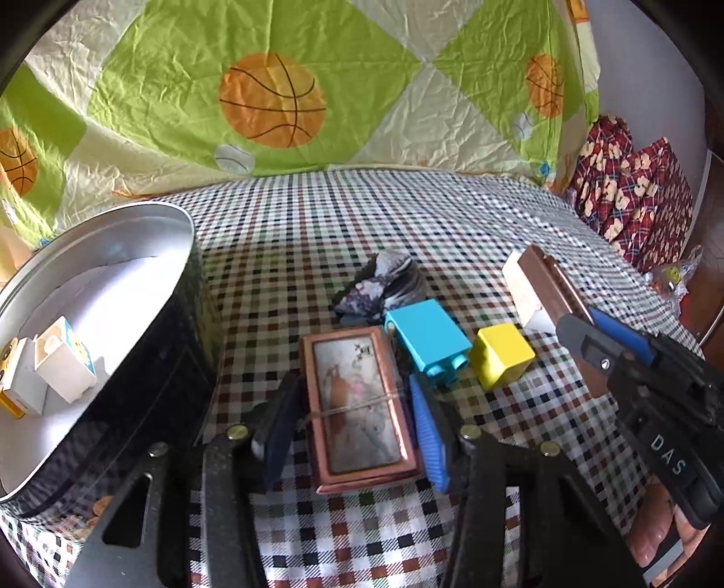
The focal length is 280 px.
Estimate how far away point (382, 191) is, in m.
0.359
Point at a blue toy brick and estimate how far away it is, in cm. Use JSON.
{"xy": [426, 334], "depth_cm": 13.4}
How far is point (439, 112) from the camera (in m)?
0.365
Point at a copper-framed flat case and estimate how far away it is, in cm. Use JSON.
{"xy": [360, 407], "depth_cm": 10.6}
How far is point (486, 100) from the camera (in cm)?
35.5
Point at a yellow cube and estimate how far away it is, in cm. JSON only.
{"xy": [499, 354], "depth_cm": 13.4}
